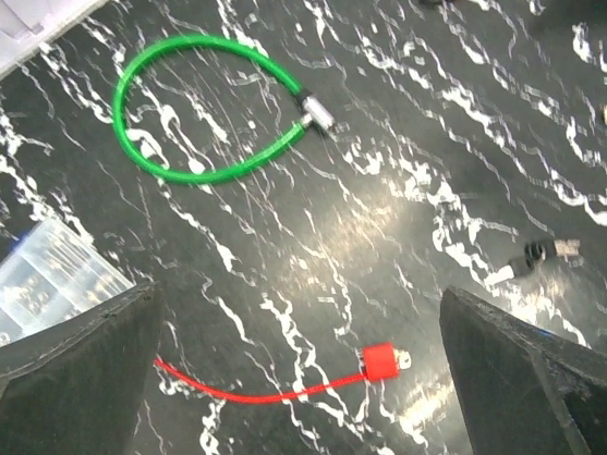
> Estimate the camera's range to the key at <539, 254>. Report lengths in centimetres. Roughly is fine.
49
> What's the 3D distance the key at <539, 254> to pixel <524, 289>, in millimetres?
40
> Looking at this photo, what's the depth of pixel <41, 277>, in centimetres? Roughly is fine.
48
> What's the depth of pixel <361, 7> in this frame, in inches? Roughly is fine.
23
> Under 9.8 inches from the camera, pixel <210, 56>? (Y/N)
N.
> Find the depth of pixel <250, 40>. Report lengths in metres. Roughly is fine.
0.57
